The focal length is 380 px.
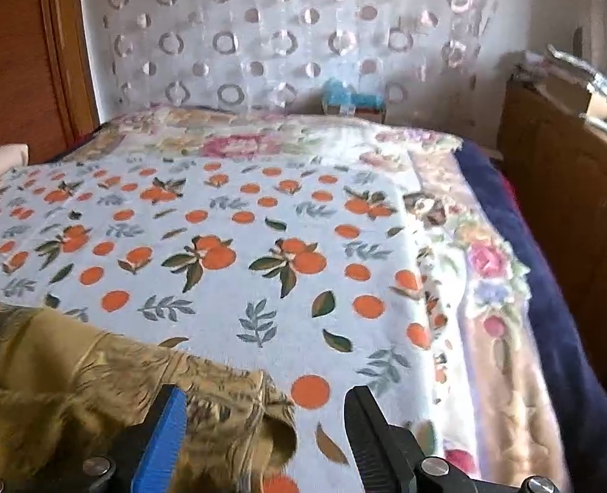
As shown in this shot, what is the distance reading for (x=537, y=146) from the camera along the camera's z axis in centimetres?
152.5

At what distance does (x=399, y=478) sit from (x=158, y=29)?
7.545 ft

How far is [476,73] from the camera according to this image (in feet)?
5.826

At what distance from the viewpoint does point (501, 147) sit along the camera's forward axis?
6.151 ft

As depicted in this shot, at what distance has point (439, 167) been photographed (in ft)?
3.588

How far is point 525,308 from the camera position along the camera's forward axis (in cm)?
62.0

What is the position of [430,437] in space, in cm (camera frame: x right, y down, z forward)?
(6.9, 9.7, 17.5)

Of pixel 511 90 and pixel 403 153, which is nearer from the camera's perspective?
pixel 403 153

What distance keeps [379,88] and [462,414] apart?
5.944ft

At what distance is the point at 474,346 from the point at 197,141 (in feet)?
3.347

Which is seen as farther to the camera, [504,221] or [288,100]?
[288,100]

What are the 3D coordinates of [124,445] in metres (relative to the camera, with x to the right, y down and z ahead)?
(-0.042, 0.047, 0.075)

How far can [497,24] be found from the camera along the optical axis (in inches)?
62.85

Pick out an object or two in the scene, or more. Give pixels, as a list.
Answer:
- orange-print sheet (237, 249)

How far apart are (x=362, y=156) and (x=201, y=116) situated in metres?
0.666

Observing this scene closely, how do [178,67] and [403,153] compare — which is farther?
[178,67]

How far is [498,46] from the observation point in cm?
166.6

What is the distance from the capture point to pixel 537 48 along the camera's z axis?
1.625m
